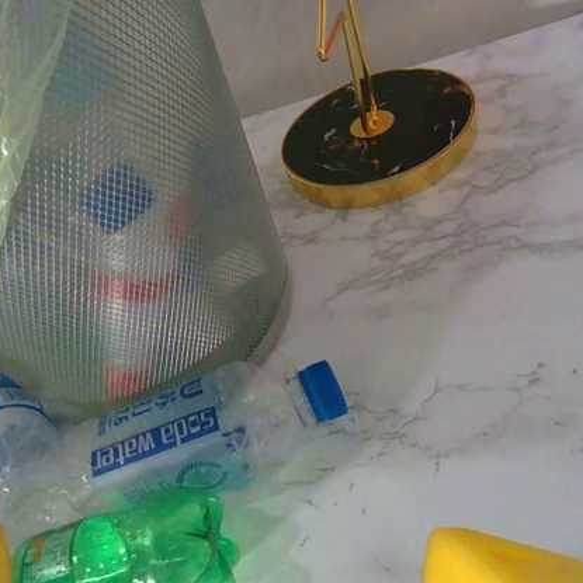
Hand placement for shoving the green bottle near <122, 569> toward the gripper: right or left side of it, from the camera's view? -> Left.
If a spotlight crossed the photo starting at the left edge, would it light the bin near <114, 142> before or after lighting the centre? -> Before.
Hooking the green bottle near <122, 569> and towing it rightward across the picture would take it which way, away from the centre or toward the centre? -> Toward the centre.
